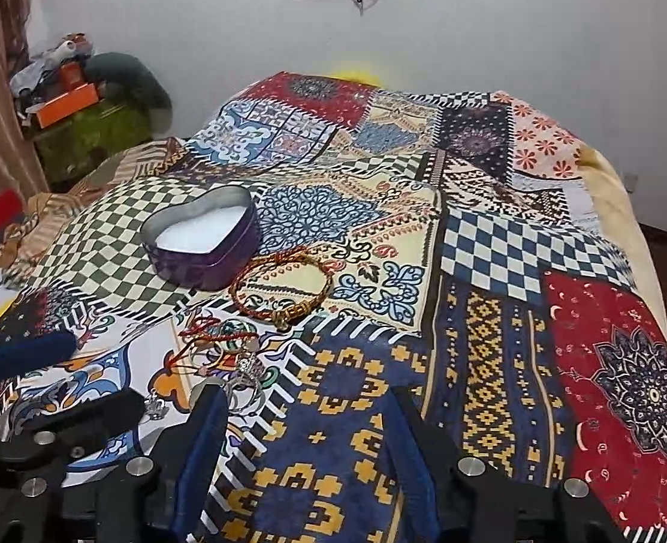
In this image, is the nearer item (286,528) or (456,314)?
(286,528)

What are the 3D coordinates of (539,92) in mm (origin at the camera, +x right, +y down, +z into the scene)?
(796, -695, 1143)

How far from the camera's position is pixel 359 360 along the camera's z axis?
176mm

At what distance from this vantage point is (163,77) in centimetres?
146.4

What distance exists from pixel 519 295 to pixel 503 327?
38 mm

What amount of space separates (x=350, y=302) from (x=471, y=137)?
0.552 metres

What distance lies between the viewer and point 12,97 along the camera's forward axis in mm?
1129

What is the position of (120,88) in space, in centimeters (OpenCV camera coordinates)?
(-92.3, -85.0, 131.8)

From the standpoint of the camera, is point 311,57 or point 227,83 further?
point 227,83

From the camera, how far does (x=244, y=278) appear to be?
0.233 meters

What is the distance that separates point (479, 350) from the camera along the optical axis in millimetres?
202

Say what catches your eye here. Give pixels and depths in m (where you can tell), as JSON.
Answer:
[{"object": "bed", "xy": [612, 327], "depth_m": 0.220}, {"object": "red-and-gold beaded bracelet", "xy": [281, 286]}]

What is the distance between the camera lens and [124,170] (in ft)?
3.249

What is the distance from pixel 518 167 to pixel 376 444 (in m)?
0.560

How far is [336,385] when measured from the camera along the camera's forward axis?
164mm

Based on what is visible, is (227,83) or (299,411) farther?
(227,83)

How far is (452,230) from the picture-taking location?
0.898ft

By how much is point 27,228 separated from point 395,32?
137.2cm
